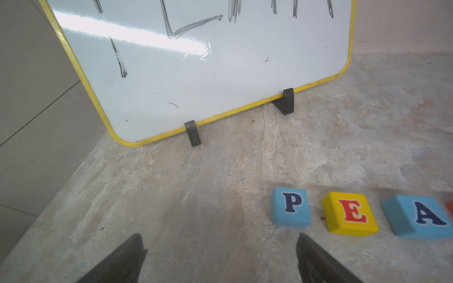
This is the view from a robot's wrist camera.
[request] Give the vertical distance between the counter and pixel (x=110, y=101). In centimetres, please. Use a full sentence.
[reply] Measured up from the counter, pixel (x=110, y=101) is at 6.5cm.
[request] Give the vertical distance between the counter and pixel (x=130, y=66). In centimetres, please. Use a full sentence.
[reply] Relative to the counter, the height of pixel (x=130, y=66) is 8.7cm.
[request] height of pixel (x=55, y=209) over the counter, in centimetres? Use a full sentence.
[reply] Measured up from the counter, pixel (x=55, y=209) is at 0.0cm.
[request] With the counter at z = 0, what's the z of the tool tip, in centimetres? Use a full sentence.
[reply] To bring its tips level with the counter, the hand must descend 5.6cm.
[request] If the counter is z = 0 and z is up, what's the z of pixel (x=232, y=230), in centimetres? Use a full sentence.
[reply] Measured up from the counter, pixel (x=232, y=230) is at 0.0cm.
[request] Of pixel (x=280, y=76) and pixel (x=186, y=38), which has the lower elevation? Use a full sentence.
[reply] The one that's lower is pixel (x=280, y=76).
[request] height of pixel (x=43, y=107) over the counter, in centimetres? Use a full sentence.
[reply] Relative to the counter, the height of pixel (x=43, y=107) is 4.3cm.
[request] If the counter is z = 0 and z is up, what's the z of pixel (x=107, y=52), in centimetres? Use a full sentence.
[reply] Measured up from the counter, pixel (x=107, y=52) is at 10.1cm.
